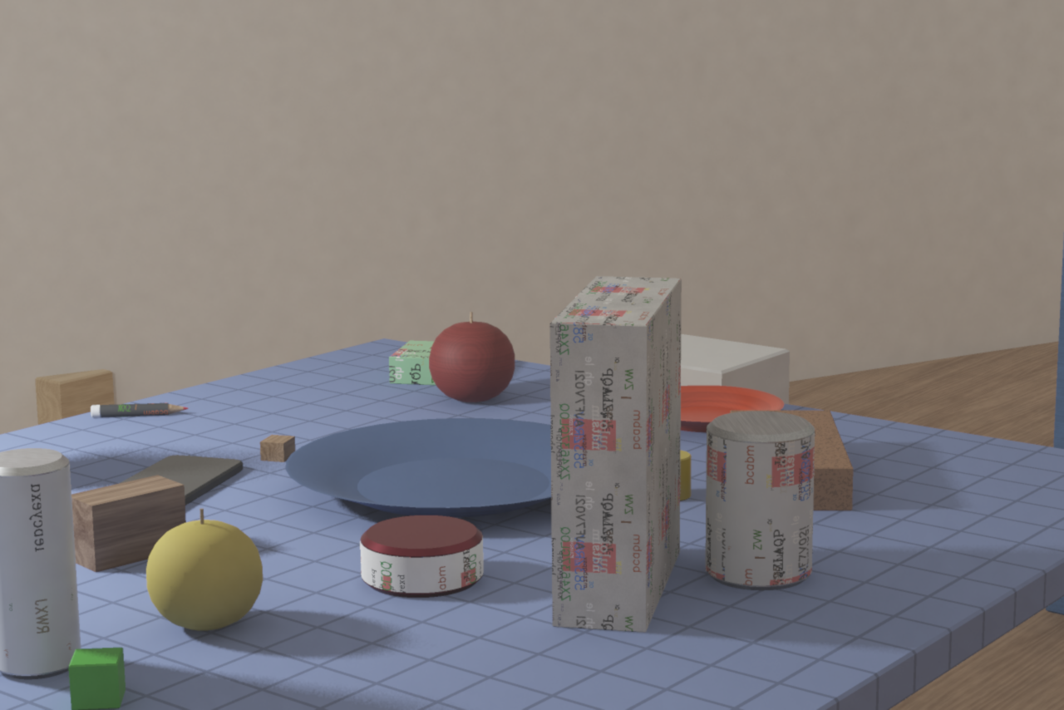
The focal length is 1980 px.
the can at pixel (36, 564) depth: 1.2 meters
nearest to cam (the spot at (1000, 217)|the block at pixel (125, 520)): the block at pixel (125, 520)
Euclidean distance the can at pixel (36, 564) to the block at pixel (125, 520): 0.2 meters
